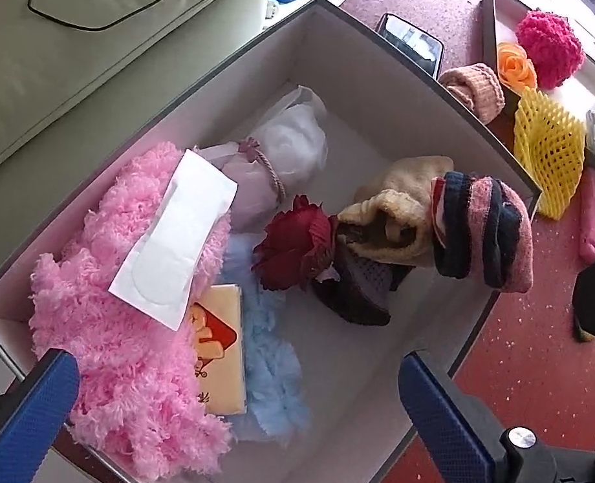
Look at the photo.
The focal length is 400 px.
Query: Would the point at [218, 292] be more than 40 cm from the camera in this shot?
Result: no
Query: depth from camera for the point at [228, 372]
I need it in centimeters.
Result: 20.3 cm
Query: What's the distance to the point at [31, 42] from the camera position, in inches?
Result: 14.6 in
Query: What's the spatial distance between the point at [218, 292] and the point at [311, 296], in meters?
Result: 0.083 m
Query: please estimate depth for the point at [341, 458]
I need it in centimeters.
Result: 20.7 cm
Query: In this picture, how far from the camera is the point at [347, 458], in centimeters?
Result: 20.1 cm
